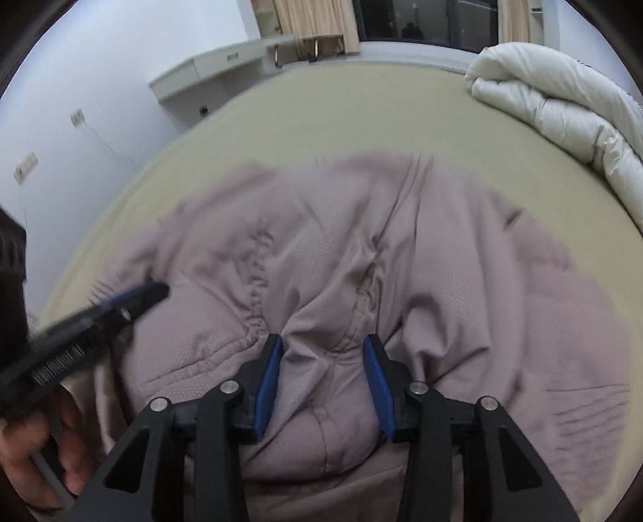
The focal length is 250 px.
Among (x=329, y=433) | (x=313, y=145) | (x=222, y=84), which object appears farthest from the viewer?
(x=222, y=84)

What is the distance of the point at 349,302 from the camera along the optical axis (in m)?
0.121

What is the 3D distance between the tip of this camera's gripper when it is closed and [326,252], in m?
0.049

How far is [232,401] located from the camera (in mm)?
68

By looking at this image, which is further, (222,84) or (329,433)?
(222,84)

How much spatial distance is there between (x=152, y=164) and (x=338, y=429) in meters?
0.653

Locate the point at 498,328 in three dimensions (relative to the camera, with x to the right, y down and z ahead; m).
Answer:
(0.089, 0.027, 0.098)

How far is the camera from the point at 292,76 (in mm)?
734

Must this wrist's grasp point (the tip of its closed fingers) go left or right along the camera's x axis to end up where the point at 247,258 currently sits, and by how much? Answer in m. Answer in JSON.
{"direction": "left", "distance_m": 0.050}

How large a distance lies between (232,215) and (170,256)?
0.062m

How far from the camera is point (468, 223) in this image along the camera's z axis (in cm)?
12.8

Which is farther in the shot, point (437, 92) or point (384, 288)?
point (437, 92)

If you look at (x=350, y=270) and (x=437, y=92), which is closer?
(x=350, y=270)

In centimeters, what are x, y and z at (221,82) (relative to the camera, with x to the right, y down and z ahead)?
(-82.9, -157.7, 139.8)

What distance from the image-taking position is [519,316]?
100 mm

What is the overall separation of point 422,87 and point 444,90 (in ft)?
0.236

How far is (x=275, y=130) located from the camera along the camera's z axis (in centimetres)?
38.9

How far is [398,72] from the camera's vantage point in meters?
0.646

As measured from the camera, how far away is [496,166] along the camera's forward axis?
0.253m

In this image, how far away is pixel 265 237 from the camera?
0.501 feet

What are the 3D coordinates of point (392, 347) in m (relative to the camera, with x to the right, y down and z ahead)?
(0.035, 0.037, 0.117)

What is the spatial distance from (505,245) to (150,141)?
1.819 m

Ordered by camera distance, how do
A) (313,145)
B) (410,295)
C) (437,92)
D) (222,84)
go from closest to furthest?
(410,295)
(313,145)
(437,92)
(222,84)

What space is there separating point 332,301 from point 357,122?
37.7 centimetres

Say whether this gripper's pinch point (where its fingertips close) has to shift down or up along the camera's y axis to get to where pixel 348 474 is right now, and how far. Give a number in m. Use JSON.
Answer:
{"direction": "down", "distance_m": 0.059}

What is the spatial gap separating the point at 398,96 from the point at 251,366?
0.628m

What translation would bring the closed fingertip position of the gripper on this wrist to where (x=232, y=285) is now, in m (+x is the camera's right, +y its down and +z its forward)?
(-0.059, -0.030, 0.019)
